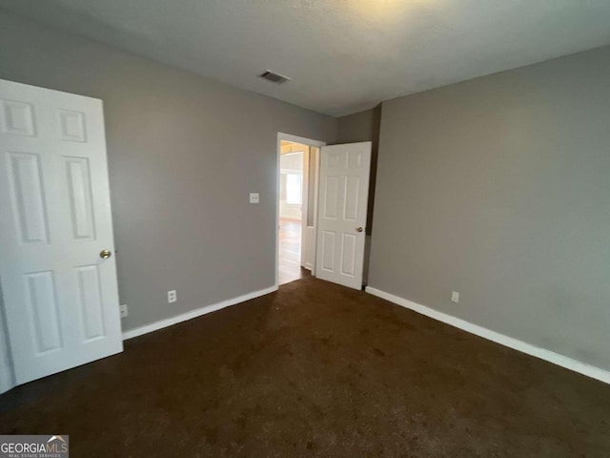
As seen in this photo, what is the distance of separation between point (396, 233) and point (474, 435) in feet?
6.73

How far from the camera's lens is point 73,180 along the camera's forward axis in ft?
5.92

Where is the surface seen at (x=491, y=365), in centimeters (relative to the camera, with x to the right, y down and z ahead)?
(158, 116, 210)

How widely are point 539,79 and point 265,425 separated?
3.37 metres

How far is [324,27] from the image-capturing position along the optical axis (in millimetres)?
1708

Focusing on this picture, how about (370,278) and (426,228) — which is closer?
(426,228)

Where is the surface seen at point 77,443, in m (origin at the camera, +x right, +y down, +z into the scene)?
(-1.25, 1.18, 1.37)

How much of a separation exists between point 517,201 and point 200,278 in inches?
127

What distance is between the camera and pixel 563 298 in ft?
6.88

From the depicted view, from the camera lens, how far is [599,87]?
73.6 inches

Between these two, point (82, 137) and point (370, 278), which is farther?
point (370, 278)

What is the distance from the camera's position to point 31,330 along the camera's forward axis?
1.75 m

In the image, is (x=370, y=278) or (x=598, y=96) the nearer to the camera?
(x=598, y=96)

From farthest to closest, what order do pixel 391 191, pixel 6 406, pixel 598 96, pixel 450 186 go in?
pixel 391 191
pixel 450 186
pixel 598 96
pixel 6 406

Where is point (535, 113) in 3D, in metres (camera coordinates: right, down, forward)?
(1.98, -1.00, 2.14)

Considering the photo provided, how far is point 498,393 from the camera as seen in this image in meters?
1.81

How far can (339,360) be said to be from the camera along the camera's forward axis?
2.12 metres

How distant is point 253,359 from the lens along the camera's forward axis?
6.91 ft

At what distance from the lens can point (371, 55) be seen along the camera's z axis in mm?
2057

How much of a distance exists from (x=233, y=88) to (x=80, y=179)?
1.72 m

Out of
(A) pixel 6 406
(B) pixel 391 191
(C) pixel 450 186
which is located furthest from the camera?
(B) pixel 391 191

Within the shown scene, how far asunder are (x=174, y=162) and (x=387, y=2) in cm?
211

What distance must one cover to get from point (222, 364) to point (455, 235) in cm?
259
